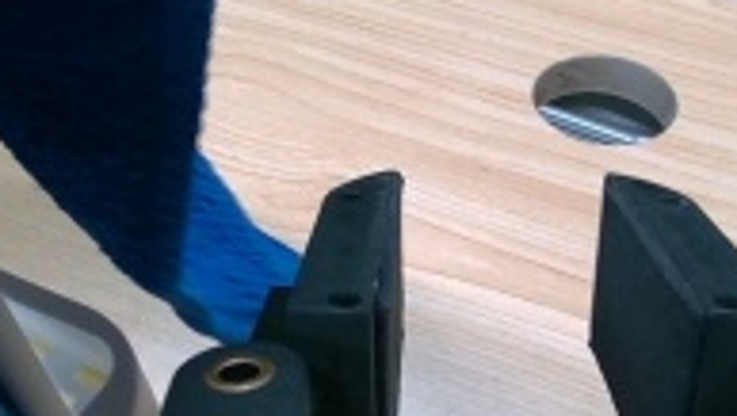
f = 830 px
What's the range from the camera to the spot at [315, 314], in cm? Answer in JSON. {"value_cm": 7.5}
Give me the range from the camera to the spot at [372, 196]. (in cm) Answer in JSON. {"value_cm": 10.2}
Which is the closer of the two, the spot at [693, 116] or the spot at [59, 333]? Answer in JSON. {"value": "spot at [59, 333]"}
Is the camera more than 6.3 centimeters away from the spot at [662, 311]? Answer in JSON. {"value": true}
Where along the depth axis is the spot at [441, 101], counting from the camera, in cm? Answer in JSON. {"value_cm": 28.9}
